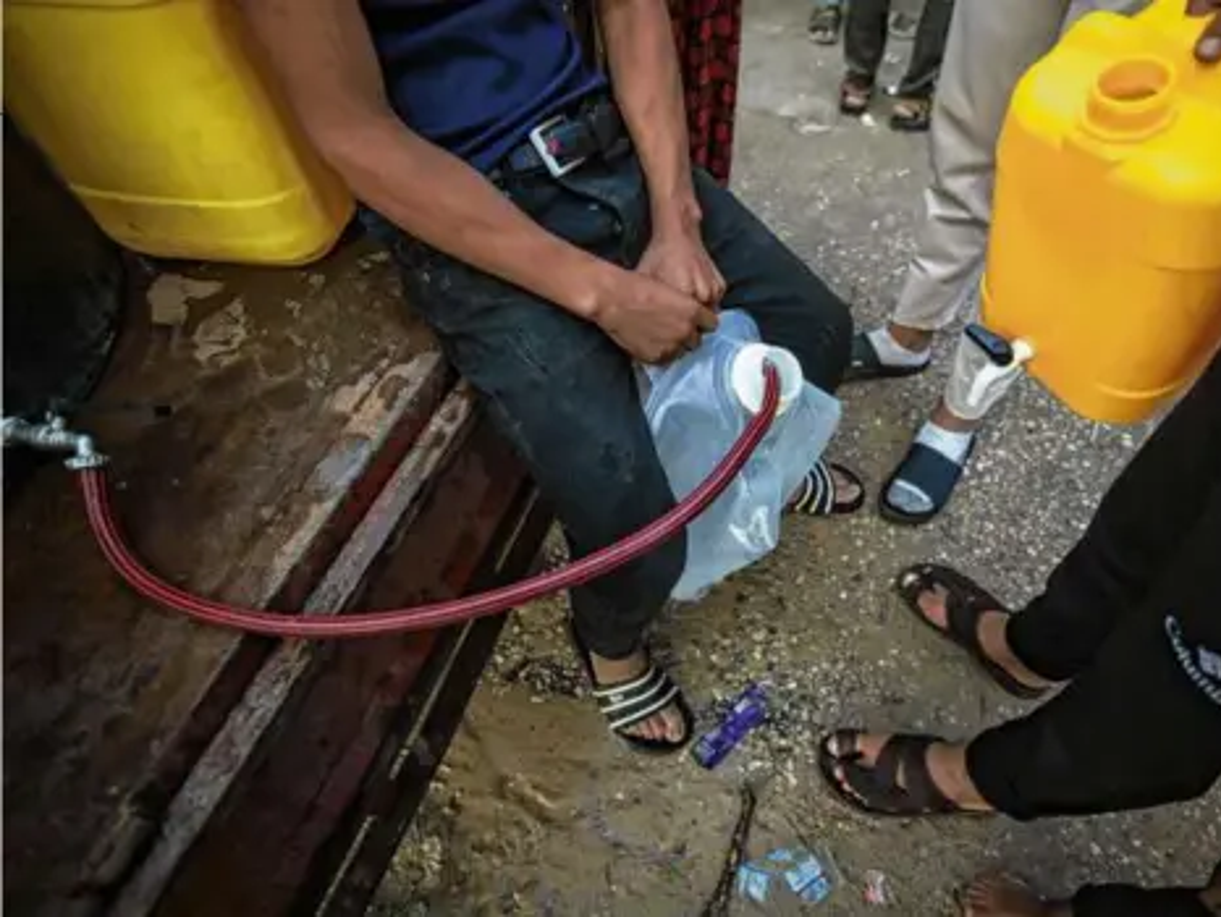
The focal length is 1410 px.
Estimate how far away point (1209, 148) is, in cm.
146.6
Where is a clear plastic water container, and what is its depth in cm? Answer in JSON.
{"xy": [711, 430], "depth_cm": 185.0}
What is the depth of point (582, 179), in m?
1.79
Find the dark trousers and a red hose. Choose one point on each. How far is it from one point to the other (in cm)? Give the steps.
Dark trousers: at (596, 375), depth: about 172.7 cm
Red hose: at (425, 611), depth: about 148.2 cm
Offset across the image: about 30.7 cm
Depth offset = 172.7 - 148.2 = 24.5 cm
Straight-line distance = sqrt(offset across the image^2 + depth offset^2) = sqrt(30.7^2 + 24.5^2) = 39.3 cm
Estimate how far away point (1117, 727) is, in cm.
155.3
